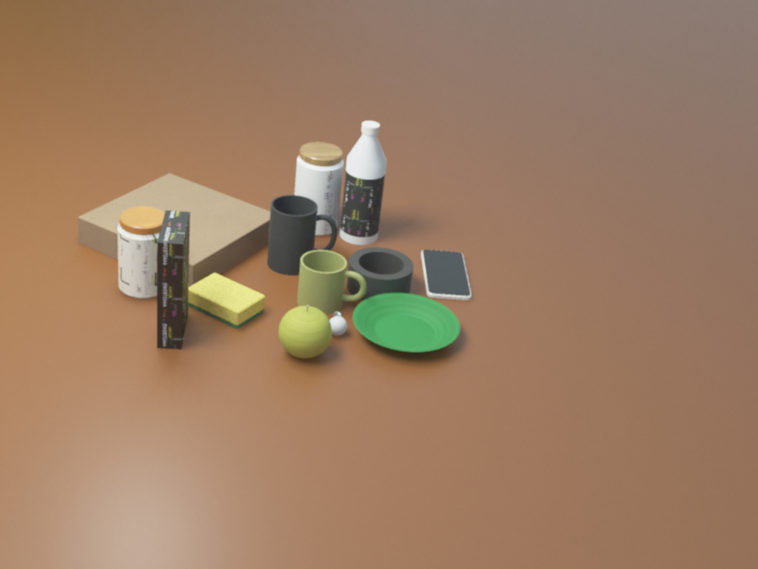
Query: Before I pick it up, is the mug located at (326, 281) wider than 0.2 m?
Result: No
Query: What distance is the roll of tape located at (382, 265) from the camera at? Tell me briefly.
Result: Depth: 1.85 m.
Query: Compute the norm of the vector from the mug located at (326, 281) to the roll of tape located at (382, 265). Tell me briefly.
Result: About 0.17 m, straight-line.
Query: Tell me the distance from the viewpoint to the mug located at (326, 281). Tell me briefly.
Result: The mug located at (326, 281) sits about 1.71 m away.
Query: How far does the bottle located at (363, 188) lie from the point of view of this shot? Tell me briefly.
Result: 1.89 m, roughly.
